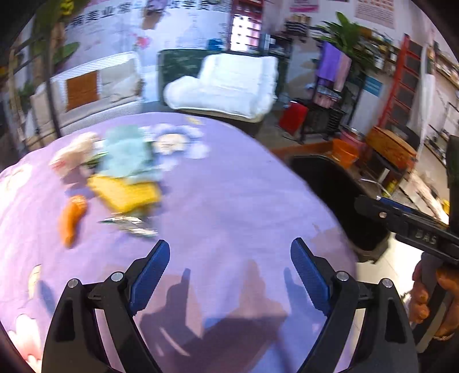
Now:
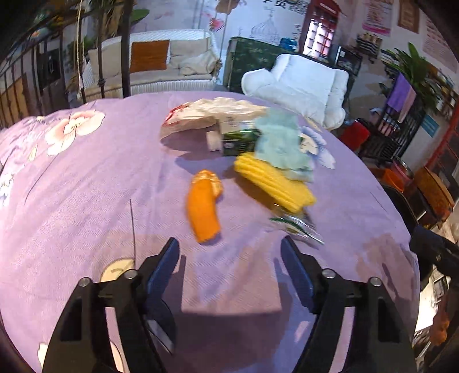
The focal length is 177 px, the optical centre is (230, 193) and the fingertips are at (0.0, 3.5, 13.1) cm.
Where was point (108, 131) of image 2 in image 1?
[33, 180]
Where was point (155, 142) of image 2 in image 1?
[58, 181]
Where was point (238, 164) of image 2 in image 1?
[91, 184]
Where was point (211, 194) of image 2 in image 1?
[72, 213]
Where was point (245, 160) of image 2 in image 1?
[93, 180]
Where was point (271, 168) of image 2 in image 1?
[112, 180]
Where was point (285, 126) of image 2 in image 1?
[131, 138]
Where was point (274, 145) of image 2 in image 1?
[115, 160]
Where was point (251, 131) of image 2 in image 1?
[102, 153]
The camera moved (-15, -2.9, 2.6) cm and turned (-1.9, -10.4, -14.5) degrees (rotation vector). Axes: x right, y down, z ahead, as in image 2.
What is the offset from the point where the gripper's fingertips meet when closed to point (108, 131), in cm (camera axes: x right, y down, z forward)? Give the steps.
Match in image 1: (33, 180)
Lens distortion: too large to triangulate
Depth by eye ≈ 22.0 cm
Right of the camera ≈ -19.6 cm
Down from the camera ≈ -9.9 cm
From the fingertips = (right, down, depth) − fingertips = (-19.6, -9.9, 22.0) − (0.0, 3.5, 13.1) = (-19.6, -13.4, 8.9) cm
Between the fingers? no
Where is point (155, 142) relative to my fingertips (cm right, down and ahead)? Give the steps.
Match in image 1: (58, 181)
Lens distortion: too large to triangulate
Depth by eye ≈ 22.2 cm
Right of the camera ≈ -10.4 cm
Down from the camera ≈ -7.1 cm
From the fingertips = (right, down, depth) − fingertips = (-10.4, -7.1, 22.2) − (0.0, 3.5, 13.1) = (-10.4, -10.6, 9.1) cm
Between the fingers? no
